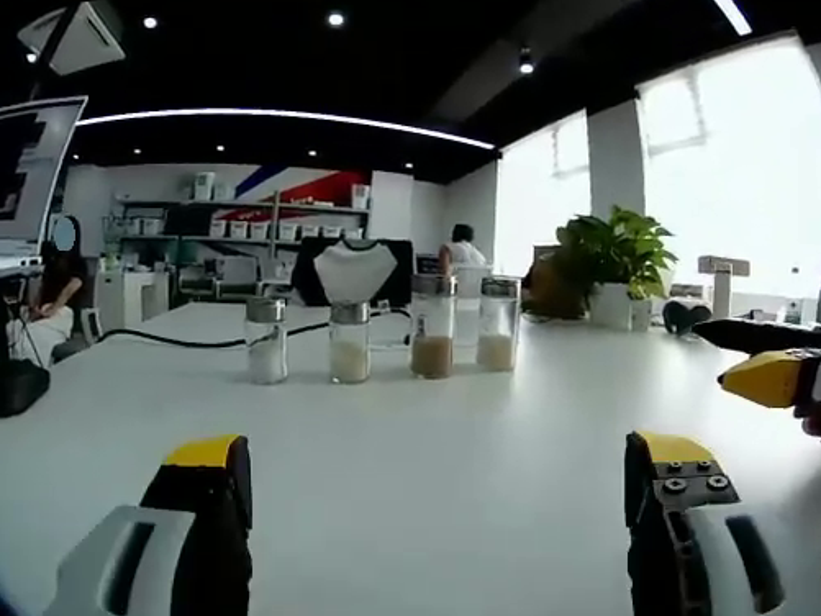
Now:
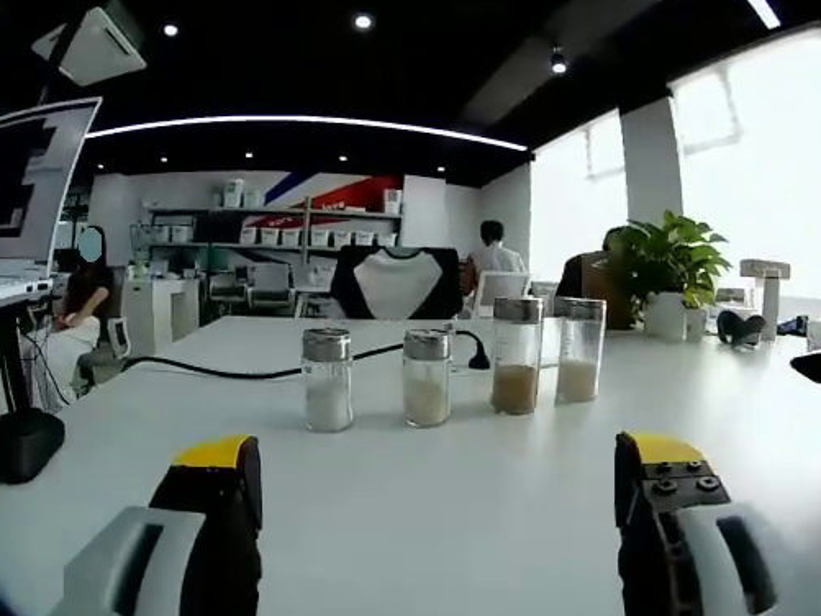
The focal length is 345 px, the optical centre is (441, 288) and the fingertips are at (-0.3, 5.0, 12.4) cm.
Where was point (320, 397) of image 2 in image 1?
[258, 354]
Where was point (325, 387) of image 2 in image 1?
[263, 345]
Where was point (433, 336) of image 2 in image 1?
[355, 303]
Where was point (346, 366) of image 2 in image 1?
[281, 327]
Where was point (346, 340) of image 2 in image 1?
[282, 305]
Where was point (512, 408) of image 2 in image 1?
[428, 373]
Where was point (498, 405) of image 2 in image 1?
[417, 369]
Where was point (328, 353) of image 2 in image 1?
[266, 315]
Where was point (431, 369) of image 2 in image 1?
[354, 333]
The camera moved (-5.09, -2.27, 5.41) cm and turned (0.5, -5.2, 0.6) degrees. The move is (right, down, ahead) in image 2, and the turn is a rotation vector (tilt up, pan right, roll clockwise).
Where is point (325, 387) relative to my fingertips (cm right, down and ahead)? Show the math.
Match in image 1: (263, 345)
Lens distortion: significant, but it mostly cancels in the depth
Corrected for the turn = (263, 345) rotated by (-0.5, 5.2, -0.6) degrees = (301, 347)
Disparity in y = 347 - 387 = -40 px
Pixels from centre = 347 - 288 = 59 px
Depth = (focal length · move down - pixels from centre · move ahead) / disparity = (345 · (-2.27) - 59 · 5.41) / (-40) = (-783.15 - 319.19) / (-40) = -1102.34 / (-40) = 27.6 cm
Right of the camera ≈ -9.9 cm
Down from the camera ≈ 8.5 cm
From the fingertips = (right, down, depth) - fingertips = (-9.9, 8.5, 27.6) - (-0.3, 5.0, 12.4) = (-9.6, 3.5, 15.2) cm
Would closing now pinch that exact spot? no
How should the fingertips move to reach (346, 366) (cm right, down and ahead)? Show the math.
Match in image 1: (281, 327)
Lens distortion: small
Corrected for the turn = (281, 327) rotated by (-0.5, 5.2, -0.6) degrees = (318, 330)
Disparity in y = 330 - 366 = -36 px
Pixels from centre = 330 - 288 = 42 px
Depth = (focal length · move down - pixels from centre · move ahead) / disparity = (345 · (-2.27) - 42 · 5.41) / (-36) = (-783.15 - 227.22) / (-36) = -1010.37 / (-36) = 28.1 cm
Right of the camera ≈ -8.1 cm
Down from the camera ≈ 6.6 cm
From the fingertips = (right, down, depth) - fingertips = (-8.1, 6.6, 28.1) - (-0.3, 5.0, 12.4) = (-7.8, 1.6, 15.7) cm
Would closing now pinch that exact spot? no
